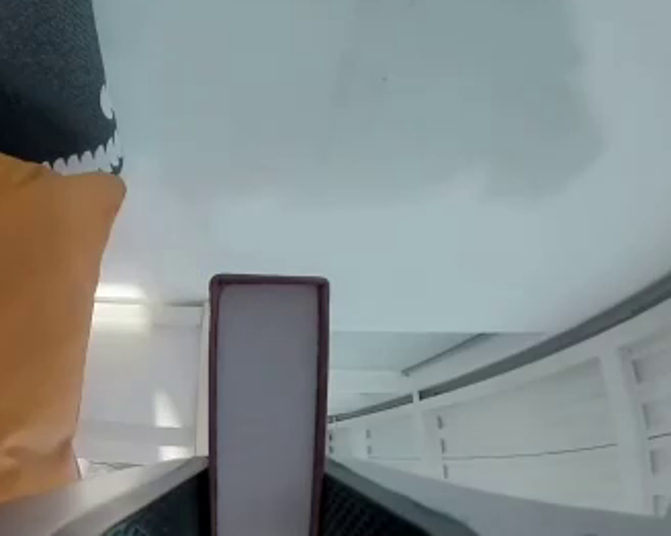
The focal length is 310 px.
Roughly how far is the surface at (522,426) from the surface at (93,455) in the actual scene? Roughly is fine. Tell me briefly. approx 105 inches
Which of the surface at (27,375) and the surface at (95,451) is at the front, depth-wise? Tell me briefly. The surface at (27,375) is in front.
Which of the two, the surface at (514,80) or the surface at (48,418), is further from the camera? Tell me briefly. The surface at (514,80) lies farther out.
Not the pixel distance, the real one: how far is the surface at (410,121) from the surface at (27,375)? Roughly is fine. Tell me briefly. About 22 inches apart.
